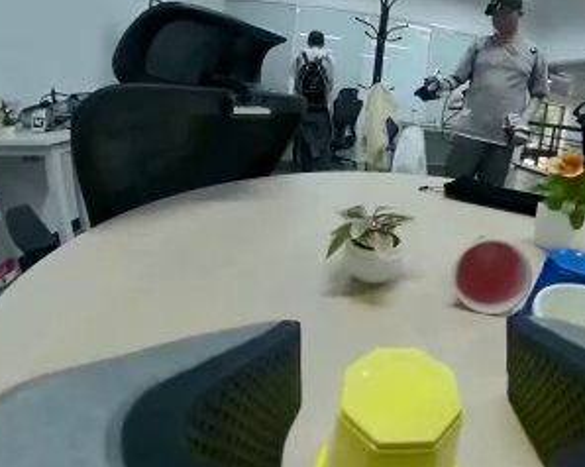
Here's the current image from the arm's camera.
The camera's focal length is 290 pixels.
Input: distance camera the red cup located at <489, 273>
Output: 228 millimetres
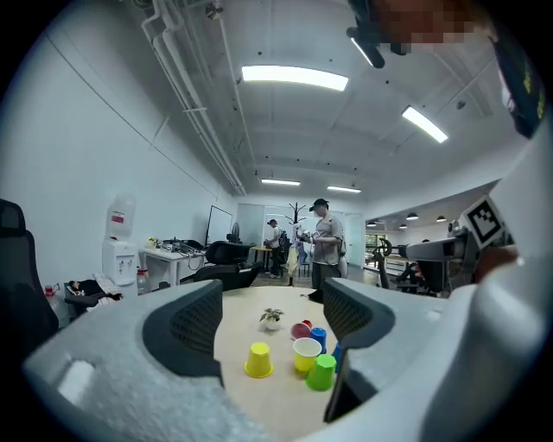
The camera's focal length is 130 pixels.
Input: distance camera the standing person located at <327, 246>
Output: 1610 millimetres
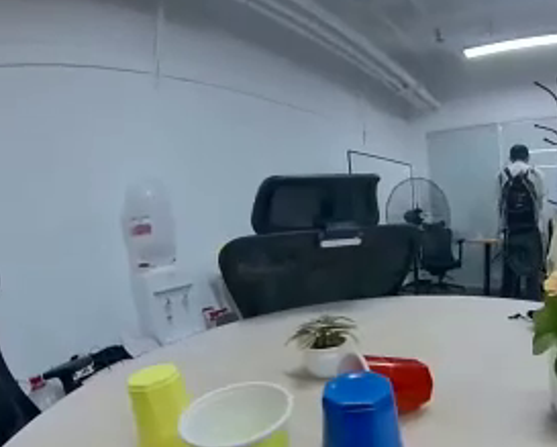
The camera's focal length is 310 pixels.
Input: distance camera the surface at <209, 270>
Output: 2201 millimetres
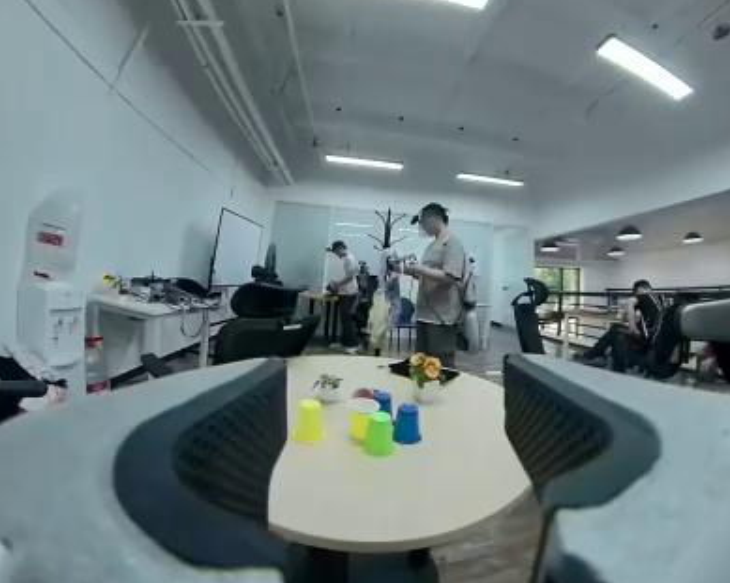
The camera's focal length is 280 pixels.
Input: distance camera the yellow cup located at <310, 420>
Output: 634 millimetres
